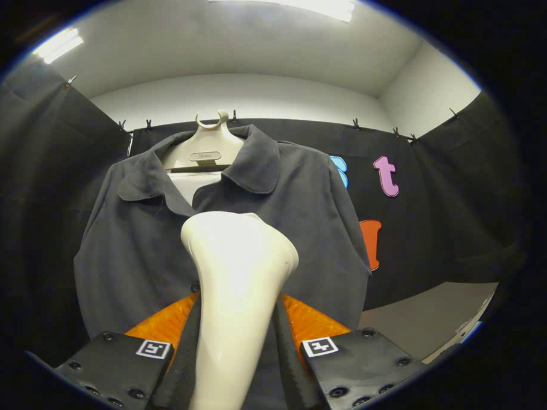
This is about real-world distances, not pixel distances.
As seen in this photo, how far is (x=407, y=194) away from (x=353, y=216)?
117.0 centimetres

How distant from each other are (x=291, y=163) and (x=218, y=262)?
0.23 m

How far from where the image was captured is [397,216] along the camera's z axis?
1077 mm

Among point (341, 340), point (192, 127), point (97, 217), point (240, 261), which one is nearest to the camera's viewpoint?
point (341, 340)

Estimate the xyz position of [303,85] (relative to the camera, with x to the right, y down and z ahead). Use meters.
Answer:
(0.494, -1.859, 2.185)

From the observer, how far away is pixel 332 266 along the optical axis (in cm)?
25.2

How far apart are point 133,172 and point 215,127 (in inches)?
7.26

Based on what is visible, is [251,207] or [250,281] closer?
[250,281]

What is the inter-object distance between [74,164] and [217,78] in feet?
7.55

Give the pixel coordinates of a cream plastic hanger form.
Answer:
[206,146]

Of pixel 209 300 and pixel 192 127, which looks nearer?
pixel 209 300

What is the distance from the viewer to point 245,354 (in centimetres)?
7.9

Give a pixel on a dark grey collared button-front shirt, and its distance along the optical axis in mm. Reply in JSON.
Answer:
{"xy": [138, 248], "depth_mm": 226}

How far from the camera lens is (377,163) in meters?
1.15

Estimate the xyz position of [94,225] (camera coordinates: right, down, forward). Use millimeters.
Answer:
(-284, 35, 218)

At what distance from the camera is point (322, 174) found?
1.026 feet

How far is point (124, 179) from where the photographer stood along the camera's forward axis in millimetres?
260

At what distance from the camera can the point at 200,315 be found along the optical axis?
9.6cm

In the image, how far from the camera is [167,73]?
1817 mm
